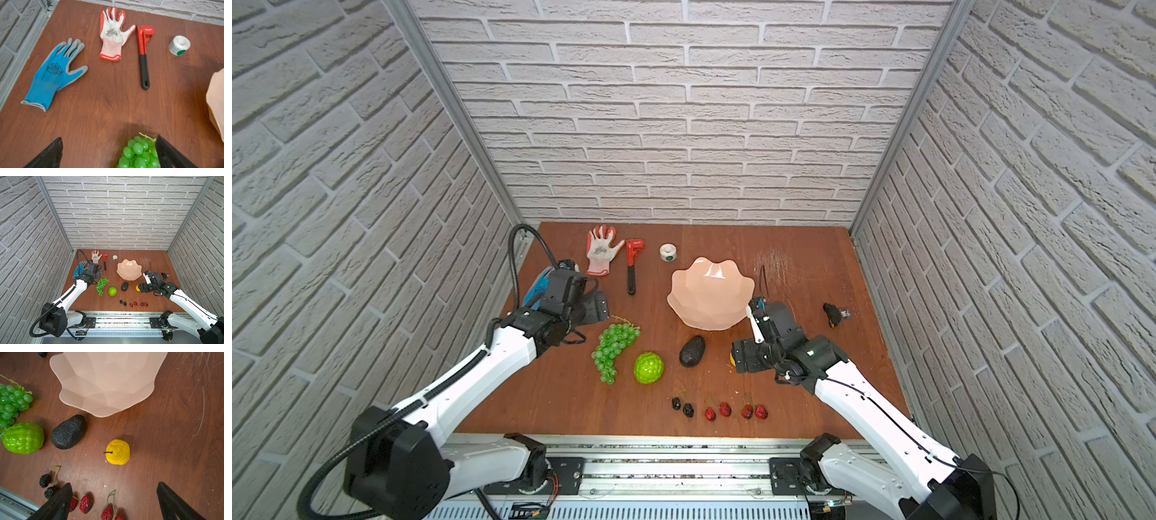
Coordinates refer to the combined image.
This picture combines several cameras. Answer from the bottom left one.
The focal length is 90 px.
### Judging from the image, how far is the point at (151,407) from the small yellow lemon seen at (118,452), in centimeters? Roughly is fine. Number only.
14

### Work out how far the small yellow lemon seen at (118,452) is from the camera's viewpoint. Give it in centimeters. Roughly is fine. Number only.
18

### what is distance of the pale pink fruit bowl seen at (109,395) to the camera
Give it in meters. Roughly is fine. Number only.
0.25

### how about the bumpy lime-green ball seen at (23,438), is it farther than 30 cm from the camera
No

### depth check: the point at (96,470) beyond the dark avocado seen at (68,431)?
Yes

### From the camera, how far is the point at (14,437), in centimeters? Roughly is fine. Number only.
22

